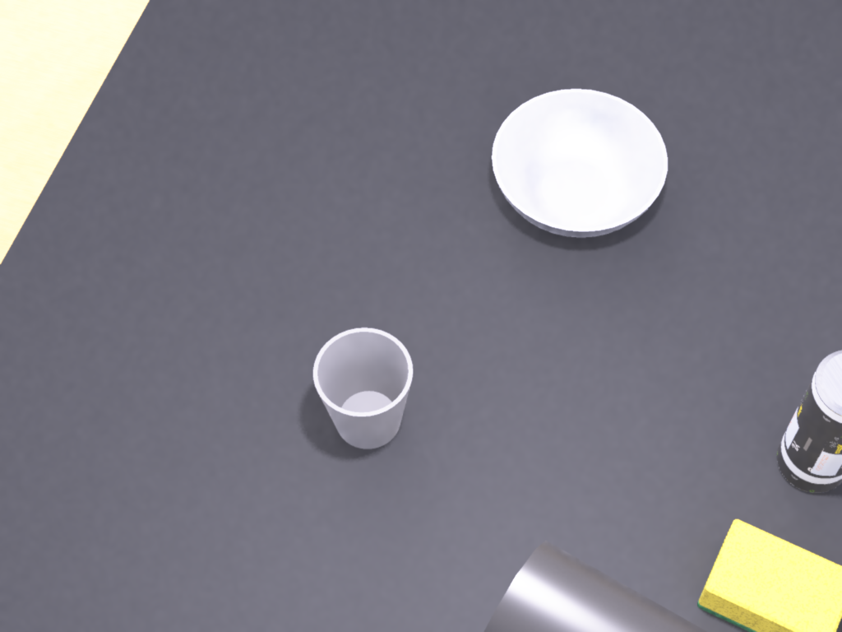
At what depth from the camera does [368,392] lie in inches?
42.57

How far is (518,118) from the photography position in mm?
1165

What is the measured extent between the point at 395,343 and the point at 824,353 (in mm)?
345

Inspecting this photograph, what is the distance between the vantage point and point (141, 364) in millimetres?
1101

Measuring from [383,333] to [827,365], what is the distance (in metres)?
0.31

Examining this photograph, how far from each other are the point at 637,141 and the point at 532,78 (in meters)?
0.13

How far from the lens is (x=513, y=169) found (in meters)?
1.17

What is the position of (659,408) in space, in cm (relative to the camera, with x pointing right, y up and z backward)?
(18.4, -7.1, -107.5)

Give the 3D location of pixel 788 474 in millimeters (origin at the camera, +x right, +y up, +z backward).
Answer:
(272, -117, -1032)

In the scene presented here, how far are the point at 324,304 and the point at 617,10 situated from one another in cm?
40.3

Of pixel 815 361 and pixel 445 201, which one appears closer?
pixel 815 361

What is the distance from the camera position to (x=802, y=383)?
1084 mm

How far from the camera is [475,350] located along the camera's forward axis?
110.3cm

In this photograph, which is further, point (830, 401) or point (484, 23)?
point (484, 23)

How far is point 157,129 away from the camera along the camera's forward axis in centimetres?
121.6

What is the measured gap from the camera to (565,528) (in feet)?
3.37
